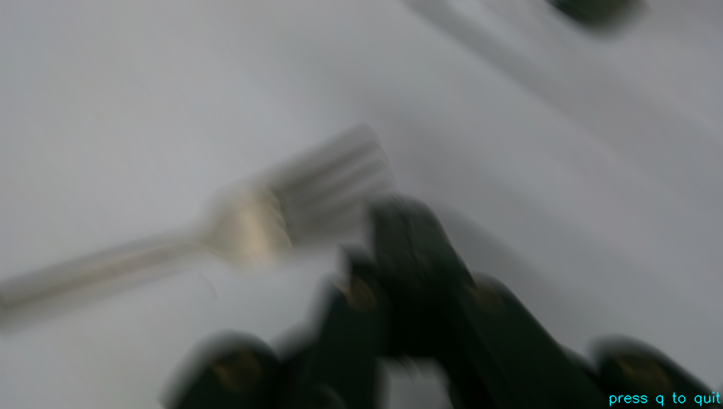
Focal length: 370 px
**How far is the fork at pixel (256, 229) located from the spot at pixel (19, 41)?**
10.8 cm.

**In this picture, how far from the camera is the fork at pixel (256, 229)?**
11.6 cm.

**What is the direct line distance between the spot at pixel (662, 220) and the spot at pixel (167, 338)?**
15.6 cm.

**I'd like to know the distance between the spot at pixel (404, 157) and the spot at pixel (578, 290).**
6.6 cm.

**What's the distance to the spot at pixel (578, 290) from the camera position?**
11.1 cm.

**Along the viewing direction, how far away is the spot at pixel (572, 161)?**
11.7 cm.

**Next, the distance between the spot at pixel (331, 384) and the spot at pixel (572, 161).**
10.5 cm.

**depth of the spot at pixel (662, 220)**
11.3 cm.

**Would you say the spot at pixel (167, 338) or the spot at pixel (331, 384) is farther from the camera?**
The spot at pixel (167, 338).

